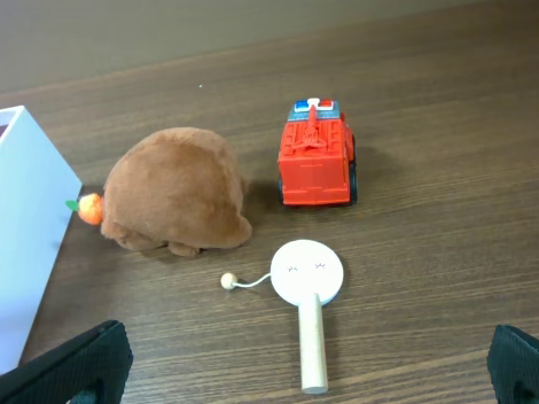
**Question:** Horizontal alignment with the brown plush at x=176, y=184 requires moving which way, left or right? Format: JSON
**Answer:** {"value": "left"}

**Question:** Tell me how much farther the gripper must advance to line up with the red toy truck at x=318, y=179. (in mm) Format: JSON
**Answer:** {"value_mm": 184}

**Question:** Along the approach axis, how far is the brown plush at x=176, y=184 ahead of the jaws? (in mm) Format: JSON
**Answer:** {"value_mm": 165}

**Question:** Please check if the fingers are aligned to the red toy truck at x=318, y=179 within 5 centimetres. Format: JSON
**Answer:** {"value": true}

